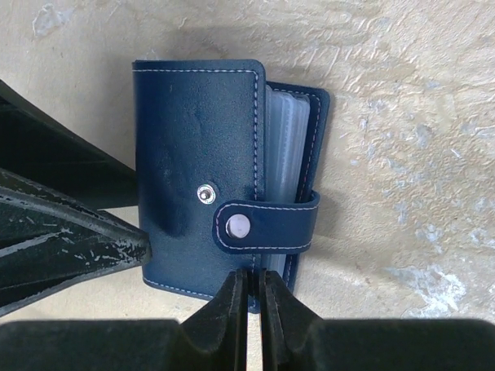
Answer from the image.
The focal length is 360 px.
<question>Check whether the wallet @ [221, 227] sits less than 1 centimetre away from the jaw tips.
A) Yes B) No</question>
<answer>B) No</answer>
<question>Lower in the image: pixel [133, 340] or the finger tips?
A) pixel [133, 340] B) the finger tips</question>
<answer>A) pixel [133, 340]</answer>
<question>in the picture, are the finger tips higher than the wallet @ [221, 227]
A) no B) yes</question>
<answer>A) no</answer>
